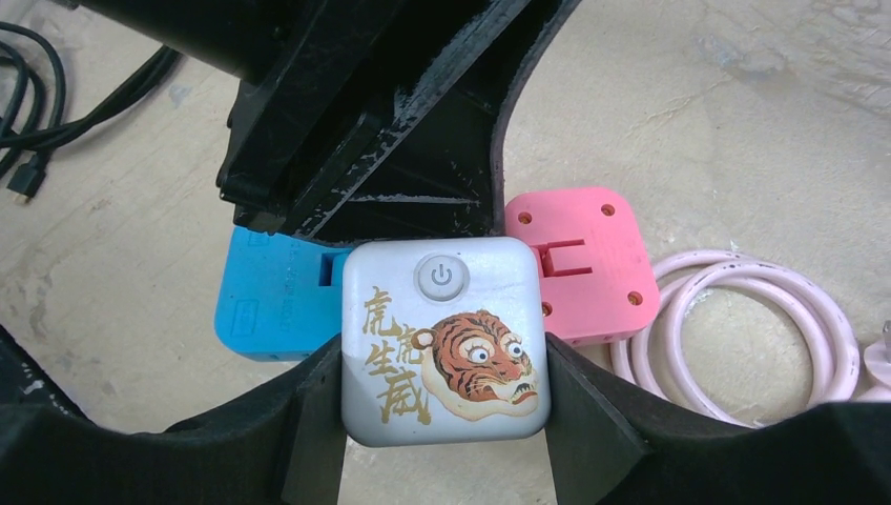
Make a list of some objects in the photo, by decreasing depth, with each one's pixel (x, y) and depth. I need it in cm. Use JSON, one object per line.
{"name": "black cable", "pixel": [27, 178], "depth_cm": 29.4}
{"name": "pink coiled cable", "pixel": [828, 335], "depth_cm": 19.8}
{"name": "pink plastic box", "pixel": [598, 282], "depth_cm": 17.3}
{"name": "blue plastic box", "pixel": [280, 299], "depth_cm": 16.6}

